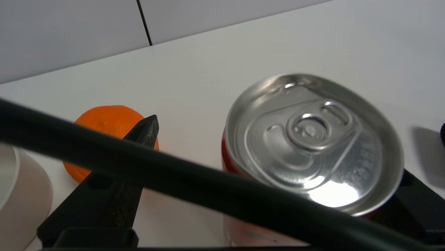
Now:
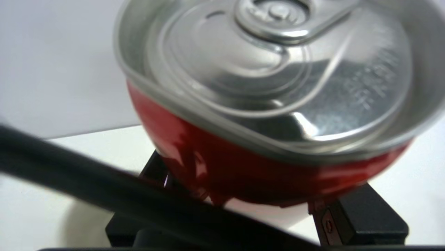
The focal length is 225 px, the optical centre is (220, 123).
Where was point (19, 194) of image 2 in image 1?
out of view
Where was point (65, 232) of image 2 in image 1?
out of view
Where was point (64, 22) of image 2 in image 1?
out of view
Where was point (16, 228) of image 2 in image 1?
out of view
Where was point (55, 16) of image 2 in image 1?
out of view
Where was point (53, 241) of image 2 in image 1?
out of view
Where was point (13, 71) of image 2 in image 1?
out of view
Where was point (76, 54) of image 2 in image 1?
out of view
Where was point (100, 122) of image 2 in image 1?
out of view
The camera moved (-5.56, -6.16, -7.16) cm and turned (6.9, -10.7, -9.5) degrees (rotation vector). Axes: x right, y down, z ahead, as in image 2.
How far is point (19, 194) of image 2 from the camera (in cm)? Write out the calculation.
Same point in image 1: out of view, so can't triangulate
Depth by eye ≈ 34.7 cm
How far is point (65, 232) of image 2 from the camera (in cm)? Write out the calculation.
Same point in image 1: out of view, so can't triangulate
Depth by eye ≈ 30.3 cm
